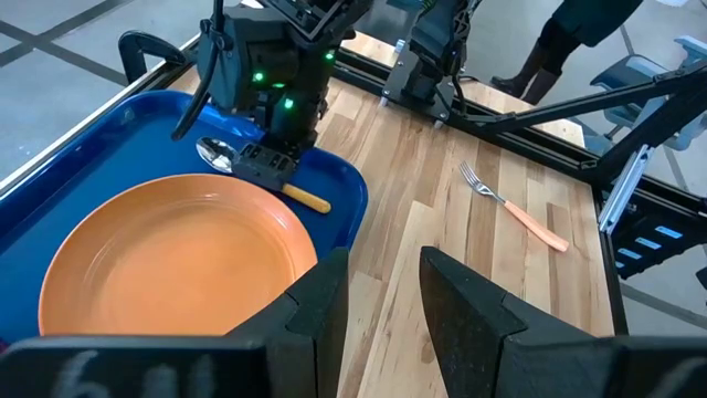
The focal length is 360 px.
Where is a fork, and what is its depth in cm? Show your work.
Position in the image: (556, 242)
Opposite edges: (460, 168), (564, 250)
Size in pixels = √((564 − 460)² + (250 − 168)²) = 132 px
True size ≈ 20.2 cm
Distance from the camera = focal length × true size ÷ size in pixels = 360 × 20.2 ÷ 132 = 55.1 cm
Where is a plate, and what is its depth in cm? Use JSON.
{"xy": [182, 255], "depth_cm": 39.2}
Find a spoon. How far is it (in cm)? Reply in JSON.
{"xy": [217, 153], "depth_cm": 47.2}
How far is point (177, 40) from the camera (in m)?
1.940
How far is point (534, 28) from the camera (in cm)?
283.9
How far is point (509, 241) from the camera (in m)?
0.537
